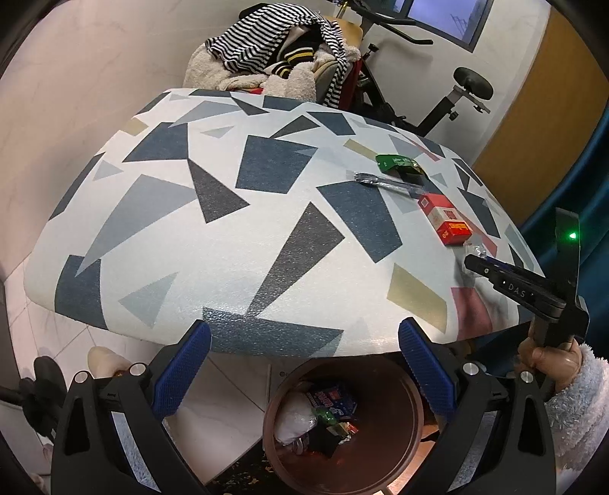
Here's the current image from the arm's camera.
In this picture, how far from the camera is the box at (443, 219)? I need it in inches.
11.7 inches

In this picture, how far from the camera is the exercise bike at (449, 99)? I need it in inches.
29.1 inches

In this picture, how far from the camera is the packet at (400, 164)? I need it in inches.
14.1 inches

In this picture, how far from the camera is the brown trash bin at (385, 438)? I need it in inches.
13.4 inches

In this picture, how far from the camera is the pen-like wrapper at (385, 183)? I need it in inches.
13.3 inches

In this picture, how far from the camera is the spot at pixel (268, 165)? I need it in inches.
12.2 inches

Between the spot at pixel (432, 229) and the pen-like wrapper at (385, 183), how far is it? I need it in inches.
4.0 inches

